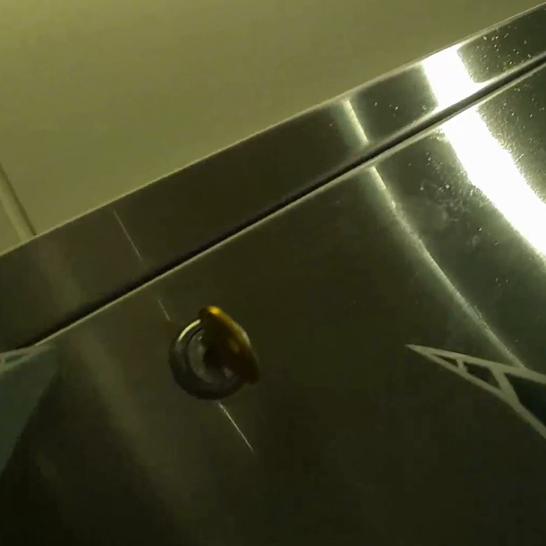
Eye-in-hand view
Depth to the round lock, please. In cm, please. No need to be exact. Number only.
14
would the round lock be more than 5 centimeters across
No
